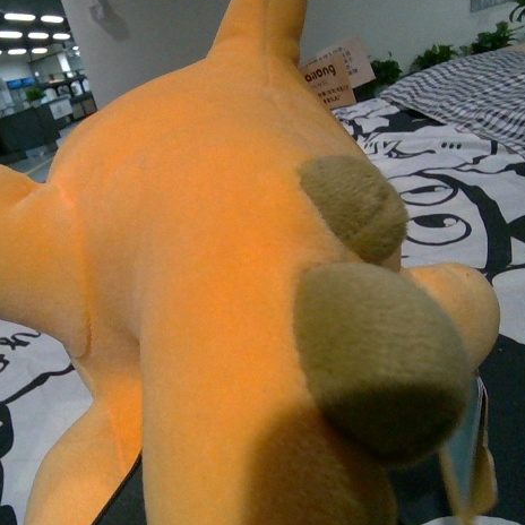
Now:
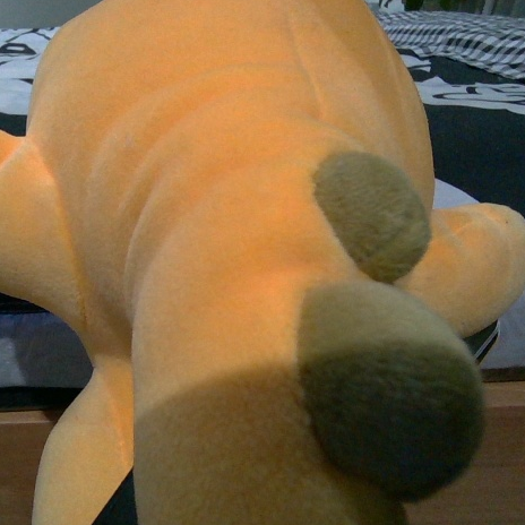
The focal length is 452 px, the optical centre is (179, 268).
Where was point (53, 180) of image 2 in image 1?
moved
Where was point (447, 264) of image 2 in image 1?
out of view
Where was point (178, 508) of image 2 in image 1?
moved
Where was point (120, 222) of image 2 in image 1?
moved
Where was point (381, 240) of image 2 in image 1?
moved
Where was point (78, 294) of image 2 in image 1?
moved
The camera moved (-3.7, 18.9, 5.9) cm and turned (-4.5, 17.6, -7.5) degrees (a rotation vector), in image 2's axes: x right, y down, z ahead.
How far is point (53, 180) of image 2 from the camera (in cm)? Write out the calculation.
In image 1: it moved, so can't triangulate
Estimated depth ~ 11.2 cm
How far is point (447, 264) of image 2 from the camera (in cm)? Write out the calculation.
In image 1: out of view, so can't triangulate
Estimated depth ~ 13.0 cm
